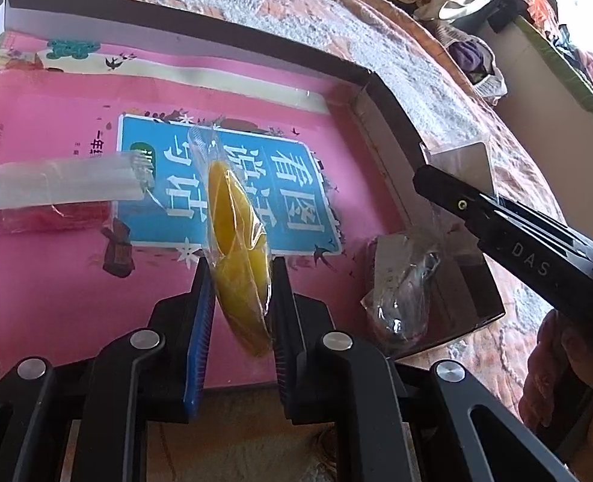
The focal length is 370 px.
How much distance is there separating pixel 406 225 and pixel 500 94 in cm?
143.2

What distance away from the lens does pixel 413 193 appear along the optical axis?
260 millimetres

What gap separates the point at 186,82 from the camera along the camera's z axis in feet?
0.72

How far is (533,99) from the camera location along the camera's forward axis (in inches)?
56.20

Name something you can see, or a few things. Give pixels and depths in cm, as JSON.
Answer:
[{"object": "red-and-white packet", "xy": [43, 198], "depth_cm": 11.4}, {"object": "crumpled bag", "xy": [402, 286], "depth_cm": 17.7}, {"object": "pink book", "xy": [18, 279], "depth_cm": 11.3}]

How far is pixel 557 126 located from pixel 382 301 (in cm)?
174.2

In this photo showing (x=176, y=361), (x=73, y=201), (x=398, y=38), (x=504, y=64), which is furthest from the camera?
(x=504, y=64)

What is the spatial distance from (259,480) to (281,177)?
16.0cm

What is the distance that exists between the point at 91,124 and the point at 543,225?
0.26m

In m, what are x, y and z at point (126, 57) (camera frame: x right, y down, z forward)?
(-0.111, -0.120, 0.204)

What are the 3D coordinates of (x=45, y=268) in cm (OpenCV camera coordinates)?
(-9.7, 1.5, 12.1)

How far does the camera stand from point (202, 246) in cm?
16.3

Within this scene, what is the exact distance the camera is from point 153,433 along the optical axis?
0.12 meters

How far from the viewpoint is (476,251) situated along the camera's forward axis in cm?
21.6

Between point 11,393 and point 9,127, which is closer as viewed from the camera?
point 11,393

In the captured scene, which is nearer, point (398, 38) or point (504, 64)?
point (398, 38)

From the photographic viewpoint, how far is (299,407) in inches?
2.78

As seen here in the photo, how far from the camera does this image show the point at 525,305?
29.1 cm
